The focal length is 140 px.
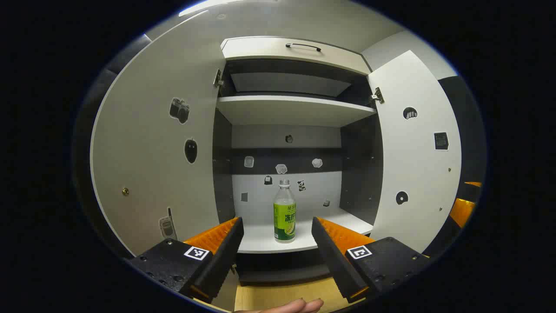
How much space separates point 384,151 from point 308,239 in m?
0.377

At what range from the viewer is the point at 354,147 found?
49.5 cm

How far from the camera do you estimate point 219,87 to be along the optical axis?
293 millimetres

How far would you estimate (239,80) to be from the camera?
1.450 feet

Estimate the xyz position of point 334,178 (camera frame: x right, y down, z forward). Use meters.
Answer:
(0.260, 0.104, 0.590)

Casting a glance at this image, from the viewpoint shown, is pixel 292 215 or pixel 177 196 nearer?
pixel 177 196

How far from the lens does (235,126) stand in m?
0.555

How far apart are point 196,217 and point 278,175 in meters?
0.411

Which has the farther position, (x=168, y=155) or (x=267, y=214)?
(x=267, y=214)

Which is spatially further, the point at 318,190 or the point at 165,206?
the point at 318,190

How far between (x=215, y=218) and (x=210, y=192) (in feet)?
0.244

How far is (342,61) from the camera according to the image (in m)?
0.312

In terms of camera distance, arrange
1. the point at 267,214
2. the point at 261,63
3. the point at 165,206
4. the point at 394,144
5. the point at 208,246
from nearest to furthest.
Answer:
the point at 208,246 → the point at 165,206 → the point at 394,144 → the point at 261,63 → the point at 267,214

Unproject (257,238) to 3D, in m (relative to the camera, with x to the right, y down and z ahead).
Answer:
(-0.062, 0.283, 0.366)

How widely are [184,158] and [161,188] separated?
7.0 cm

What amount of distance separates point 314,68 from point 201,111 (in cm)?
37.3

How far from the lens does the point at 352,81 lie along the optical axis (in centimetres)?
39.1

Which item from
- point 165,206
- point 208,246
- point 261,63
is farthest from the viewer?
point 261,63

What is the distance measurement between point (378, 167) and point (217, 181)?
0.486 meters

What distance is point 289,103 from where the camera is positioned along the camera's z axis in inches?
13.67

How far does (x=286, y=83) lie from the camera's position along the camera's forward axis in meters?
0.481

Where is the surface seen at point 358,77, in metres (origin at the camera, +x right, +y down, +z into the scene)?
(0.291, -0.331, 0.351)

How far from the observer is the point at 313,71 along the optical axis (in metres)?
0.369
